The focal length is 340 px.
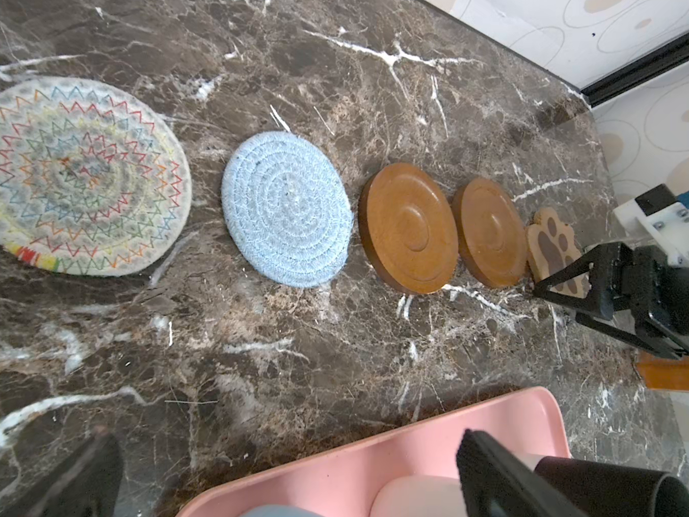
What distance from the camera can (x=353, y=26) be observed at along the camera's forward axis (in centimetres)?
33.5

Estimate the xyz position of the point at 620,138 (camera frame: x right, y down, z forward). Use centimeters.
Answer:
(49.0, -20.3, 71.1)

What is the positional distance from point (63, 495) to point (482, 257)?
0.359 meters

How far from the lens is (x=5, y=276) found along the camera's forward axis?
13.9cm

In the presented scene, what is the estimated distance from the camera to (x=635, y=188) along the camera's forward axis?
2.284ft

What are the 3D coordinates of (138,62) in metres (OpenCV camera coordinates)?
(-0.131, -0.116, 0.199)

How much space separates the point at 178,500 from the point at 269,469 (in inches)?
1.96

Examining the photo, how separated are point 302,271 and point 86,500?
0.173m

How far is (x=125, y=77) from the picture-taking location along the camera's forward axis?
19.2 centimetres

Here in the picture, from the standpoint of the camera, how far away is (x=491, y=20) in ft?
1.732

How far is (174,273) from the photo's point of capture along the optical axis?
0.188 meters

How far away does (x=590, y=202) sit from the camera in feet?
1.906

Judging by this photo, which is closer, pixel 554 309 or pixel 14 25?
pixel 14 25

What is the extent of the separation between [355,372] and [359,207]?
121 mm

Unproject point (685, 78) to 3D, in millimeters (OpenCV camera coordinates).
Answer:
(539, -271, 649)

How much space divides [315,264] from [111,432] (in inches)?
5.91

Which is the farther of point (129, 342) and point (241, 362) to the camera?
point (241, 362)

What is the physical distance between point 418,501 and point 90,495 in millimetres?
199

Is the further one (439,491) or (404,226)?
(404,226)

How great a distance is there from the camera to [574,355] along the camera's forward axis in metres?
0.450

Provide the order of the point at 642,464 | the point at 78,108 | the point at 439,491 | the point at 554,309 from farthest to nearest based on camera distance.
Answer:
the point at 642,464
the point at 554,309
the point at 439,491
the point at 78,108

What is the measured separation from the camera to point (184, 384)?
0.180 m

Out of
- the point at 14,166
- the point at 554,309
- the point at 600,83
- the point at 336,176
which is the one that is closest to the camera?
the point at 14,166
